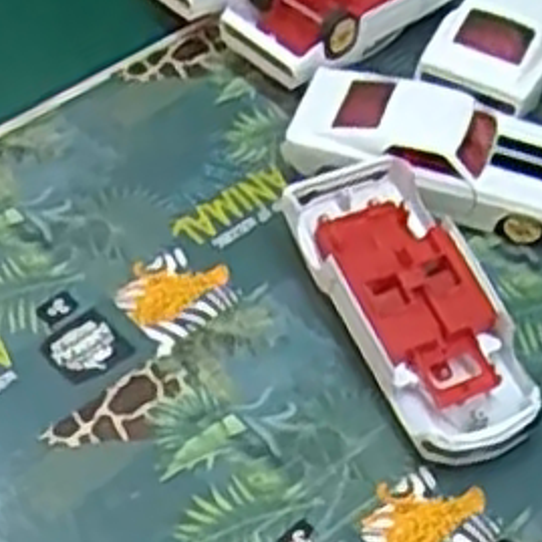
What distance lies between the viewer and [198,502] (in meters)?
0.422

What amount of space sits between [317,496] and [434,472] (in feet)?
0.145

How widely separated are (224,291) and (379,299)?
0.070 meters

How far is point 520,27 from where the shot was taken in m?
0.553

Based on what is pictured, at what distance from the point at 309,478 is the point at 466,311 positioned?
0.286 ft

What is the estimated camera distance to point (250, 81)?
56.6 centimetres

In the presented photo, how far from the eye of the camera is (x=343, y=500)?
0.423 m

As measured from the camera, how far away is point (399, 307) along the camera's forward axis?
1.476 ft

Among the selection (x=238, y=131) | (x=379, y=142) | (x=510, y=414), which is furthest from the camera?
(x=238, y=131)

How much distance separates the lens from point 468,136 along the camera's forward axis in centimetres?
49.8

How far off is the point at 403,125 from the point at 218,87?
0.105m

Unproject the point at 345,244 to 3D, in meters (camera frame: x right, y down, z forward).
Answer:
(0.029, -0.010, 0.471)

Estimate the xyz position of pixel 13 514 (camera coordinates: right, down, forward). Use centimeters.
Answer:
(-9.1, 8.6, 41.7)

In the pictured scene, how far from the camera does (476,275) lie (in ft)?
1.501

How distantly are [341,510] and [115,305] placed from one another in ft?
0.422

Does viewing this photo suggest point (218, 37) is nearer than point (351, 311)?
No

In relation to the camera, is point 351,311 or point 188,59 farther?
point 188,59

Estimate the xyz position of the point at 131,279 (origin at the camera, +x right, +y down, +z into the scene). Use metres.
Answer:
(-0.057, 0.003, 0.491)

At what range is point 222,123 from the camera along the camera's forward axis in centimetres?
55.1

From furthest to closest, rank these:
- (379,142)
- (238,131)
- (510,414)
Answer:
(238,131), (379,142), (510,414)

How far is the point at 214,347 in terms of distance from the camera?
1.538 ft

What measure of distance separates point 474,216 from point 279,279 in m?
0.087
